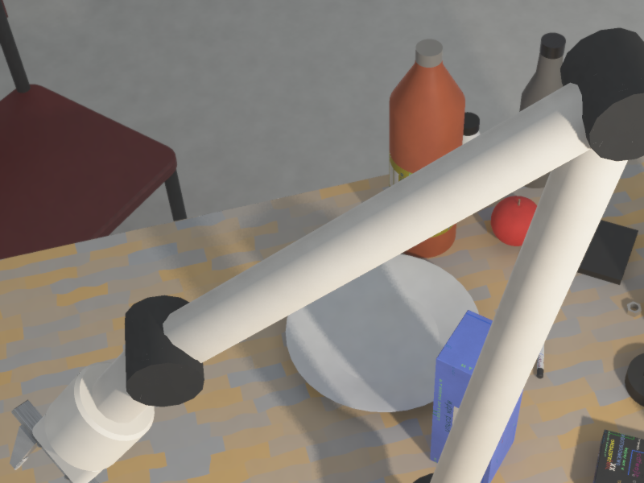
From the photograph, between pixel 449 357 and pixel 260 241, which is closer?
pixel 449 357

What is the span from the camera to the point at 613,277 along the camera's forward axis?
1.319 m

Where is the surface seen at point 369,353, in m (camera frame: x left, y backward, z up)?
(-0.057, -1.269, -0.136)

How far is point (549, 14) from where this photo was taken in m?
2.945

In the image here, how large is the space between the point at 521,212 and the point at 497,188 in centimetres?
69.1

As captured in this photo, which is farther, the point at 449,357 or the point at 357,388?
the point at 357,388

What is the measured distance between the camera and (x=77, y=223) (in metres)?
1.891

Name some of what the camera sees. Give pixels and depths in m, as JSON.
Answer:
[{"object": "nut", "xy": [633, 306], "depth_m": 1.296}]

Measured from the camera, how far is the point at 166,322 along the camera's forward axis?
0.743 m

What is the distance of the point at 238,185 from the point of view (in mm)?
2572

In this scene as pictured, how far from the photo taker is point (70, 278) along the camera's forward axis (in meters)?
1.374

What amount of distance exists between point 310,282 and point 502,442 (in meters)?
0.504

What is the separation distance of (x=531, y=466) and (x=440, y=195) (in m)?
0.597

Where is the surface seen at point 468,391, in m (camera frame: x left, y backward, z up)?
(-0.122, -0.876, -0.125)

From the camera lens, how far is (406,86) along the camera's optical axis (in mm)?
1190

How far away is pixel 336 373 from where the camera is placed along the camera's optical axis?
124.9cm

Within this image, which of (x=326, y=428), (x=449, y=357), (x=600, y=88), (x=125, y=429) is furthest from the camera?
(x=326, y=428)

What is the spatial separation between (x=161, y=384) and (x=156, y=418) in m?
0.506
